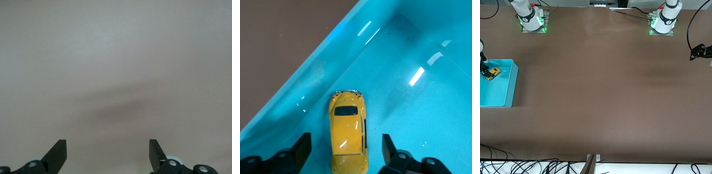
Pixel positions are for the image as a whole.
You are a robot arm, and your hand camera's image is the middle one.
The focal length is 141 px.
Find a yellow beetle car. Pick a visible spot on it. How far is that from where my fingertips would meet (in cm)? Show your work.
Where the fingertips would meet: at (347, 138), depth ~ 16.4 cm
Yellow beetle car: at (348, 123), depth ~ 15.2 cm
Ahead = object depth - fingertip depth = 15.2 - 16.4 = -1.2 cm
Right of the fingertips ~ 0.1 cm
Down from the fingertips ~ -2.1 cm
Distance = sqrt(ahead**2 + right**2 + down**2) = sqrt((-1.2)**2 + 0.1**2 + (-2.1)**2) = 2.4 cm
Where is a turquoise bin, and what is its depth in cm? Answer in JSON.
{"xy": [414, 116], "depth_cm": 19.0}
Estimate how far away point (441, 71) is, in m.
0.191
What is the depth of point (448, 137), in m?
0.190
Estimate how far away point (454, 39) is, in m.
0.165
